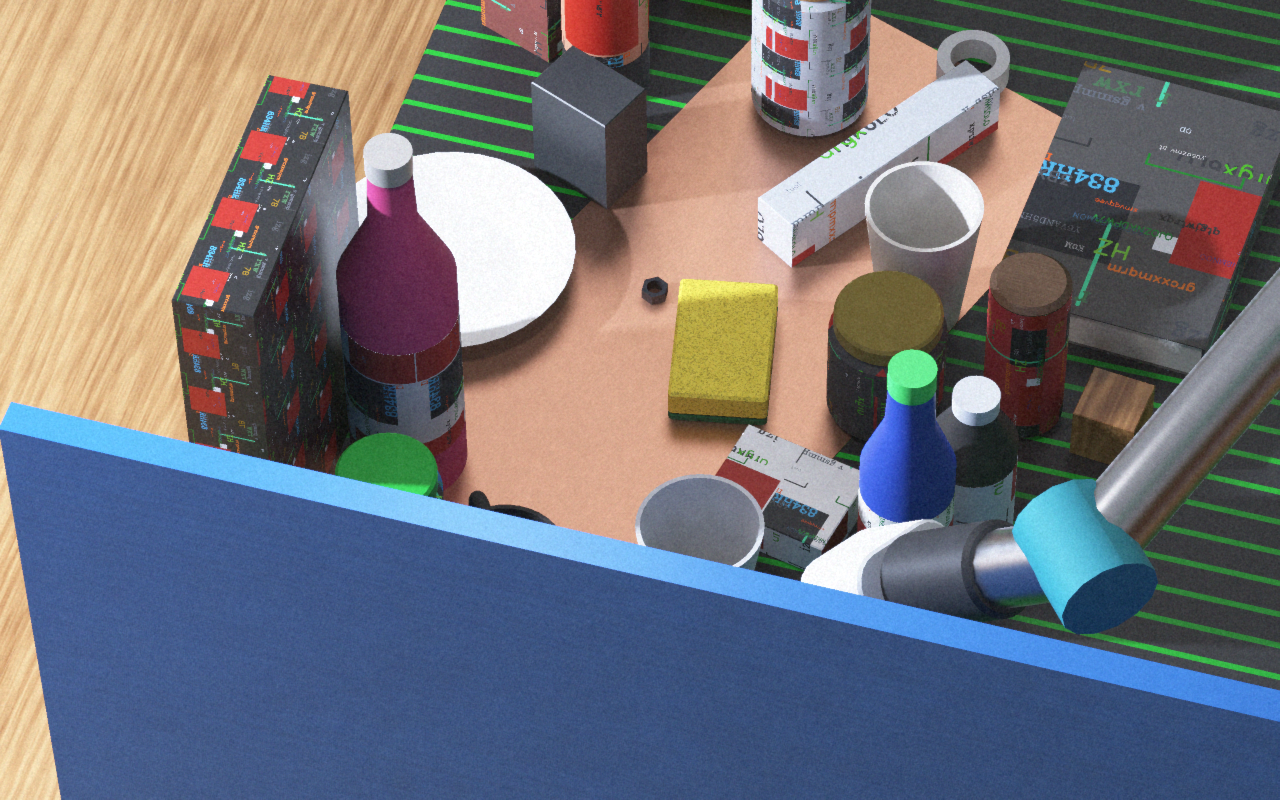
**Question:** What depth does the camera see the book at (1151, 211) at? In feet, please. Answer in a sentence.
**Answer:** In this image, the depth of the book at (1151, 211) is roughly 11.7 feet.

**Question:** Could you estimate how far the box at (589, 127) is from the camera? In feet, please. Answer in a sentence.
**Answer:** The box at (589, 127) has a depth from the camera of 11.7 feet.

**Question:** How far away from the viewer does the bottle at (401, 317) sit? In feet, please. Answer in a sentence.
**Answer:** The estimated depth of the bottle at (401, 317) from the camera is 10.9 feet.

